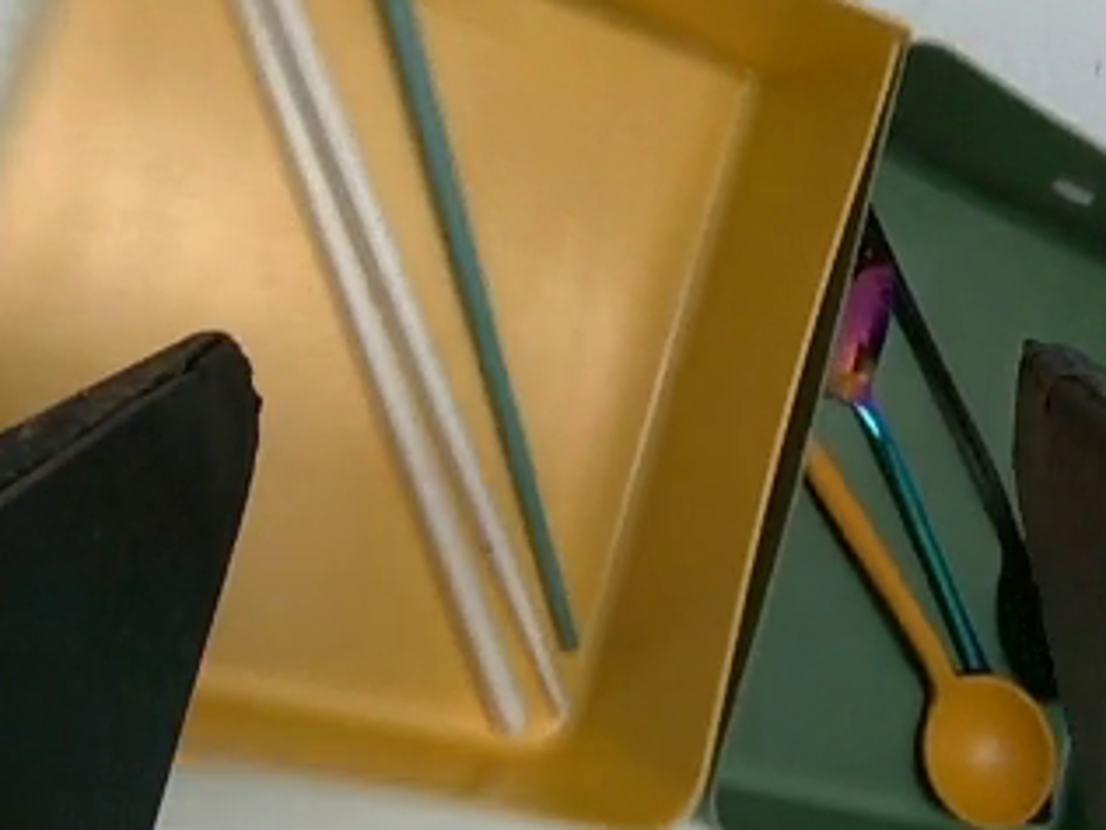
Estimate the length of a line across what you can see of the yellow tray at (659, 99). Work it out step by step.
True span ≈ 18.5 cm
Edge pixels: (11, 122), (788, 424)
Span in the image = √((788 - 11)² + (424 - 122)²) = 834 px
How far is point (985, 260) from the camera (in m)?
0.43
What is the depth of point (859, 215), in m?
0.34
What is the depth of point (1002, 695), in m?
0.42
